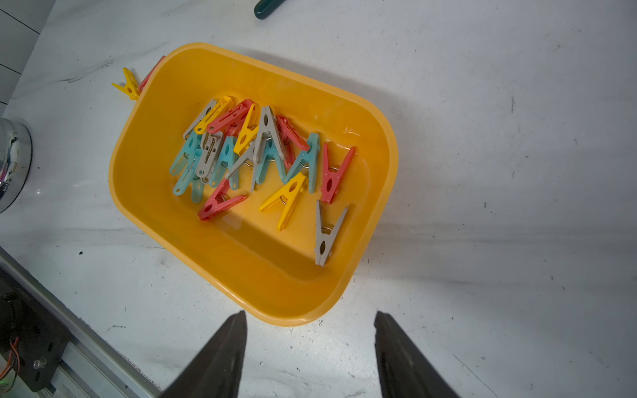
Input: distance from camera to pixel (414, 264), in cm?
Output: Roughly 20 cm.
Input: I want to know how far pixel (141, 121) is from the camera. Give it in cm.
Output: Roughly 23 cm.
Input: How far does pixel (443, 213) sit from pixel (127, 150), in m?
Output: Roughly 0.31 m.
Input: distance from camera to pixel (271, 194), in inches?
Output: Roughly 9 in.
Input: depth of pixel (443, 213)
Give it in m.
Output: Roughly 0.20 m.
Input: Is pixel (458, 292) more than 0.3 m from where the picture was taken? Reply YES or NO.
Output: NO.
